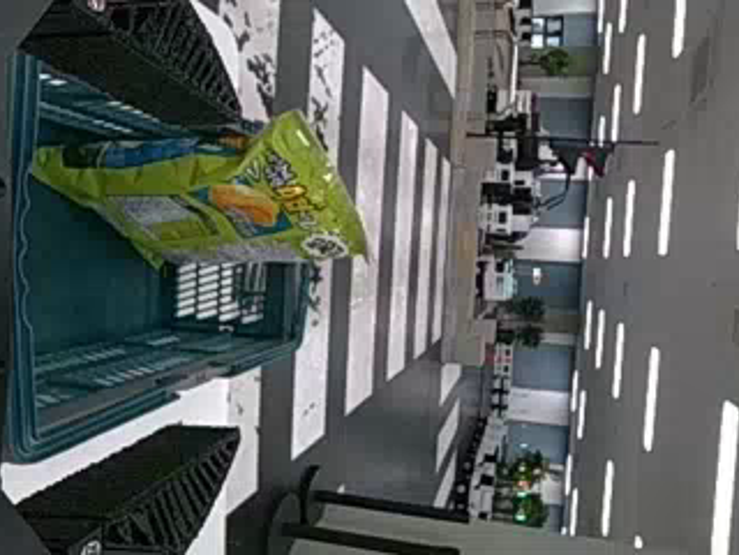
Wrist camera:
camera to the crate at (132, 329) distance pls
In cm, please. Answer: 48.5 cm
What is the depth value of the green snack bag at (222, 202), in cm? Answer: 37.8 cm
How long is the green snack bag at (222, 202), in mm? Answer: 215 mm
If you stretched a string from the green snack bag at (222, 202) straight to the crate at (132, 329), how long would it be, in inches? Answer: 8.0 in
